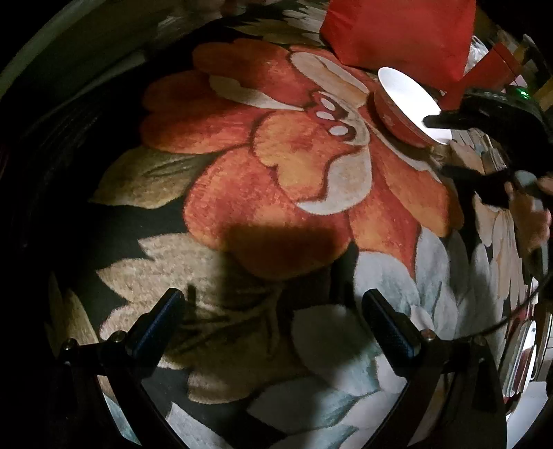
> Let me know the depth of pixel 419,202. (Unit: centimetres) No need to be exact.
Its depth is about 18 cm.
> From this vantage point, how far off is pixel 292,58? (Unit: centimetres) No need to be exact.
Depth: 20 cm.
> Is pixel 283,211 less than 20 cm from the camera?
yep
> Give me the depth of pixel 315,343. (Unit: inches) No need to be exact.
Roughly 5 in from the viewpoint.
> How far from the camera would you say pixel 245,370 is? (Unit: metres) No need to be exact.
0.12 m from the camera.
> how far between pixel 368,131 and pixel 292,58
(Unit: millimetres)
That's roughly 135 mm.
